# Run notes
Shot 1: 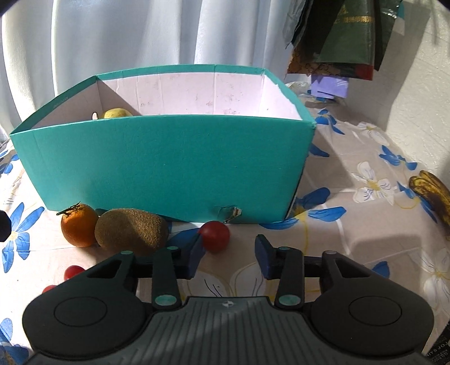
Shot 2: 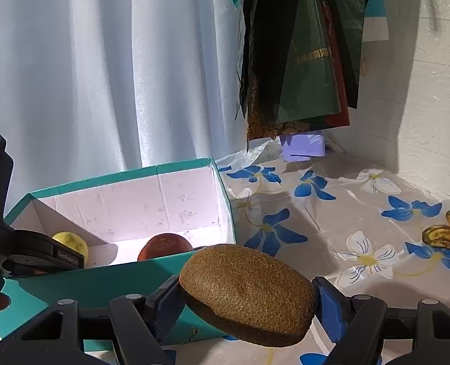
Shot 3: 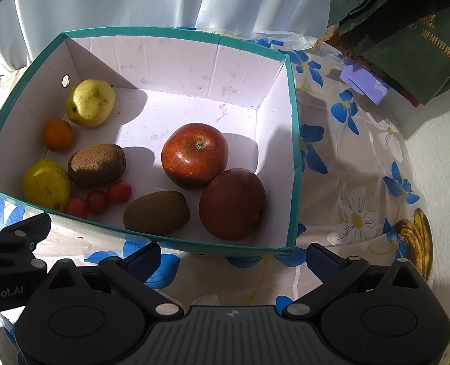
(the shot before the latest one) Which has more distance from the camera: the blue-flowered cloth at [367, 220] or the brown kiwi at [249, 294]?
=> The blue-flowered cloth.
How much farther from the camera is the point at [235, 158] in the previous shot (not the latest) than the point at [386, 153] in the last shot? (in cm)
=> 32.7 centimeters.
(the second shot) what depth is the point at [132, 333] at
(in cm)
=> 7.0 centimeters.
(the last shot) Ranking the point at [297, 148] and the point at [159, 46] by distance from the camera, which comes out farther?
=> The point at [159, 46].
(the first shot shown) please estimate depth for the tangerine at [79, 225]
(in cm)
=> 14.6 centimeters.
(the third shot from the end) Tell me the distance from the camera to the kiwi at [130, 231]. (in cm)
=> 14.5 centimeters.
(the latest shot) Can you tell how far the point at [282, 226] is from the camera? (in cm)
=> 15.8 centimeters.
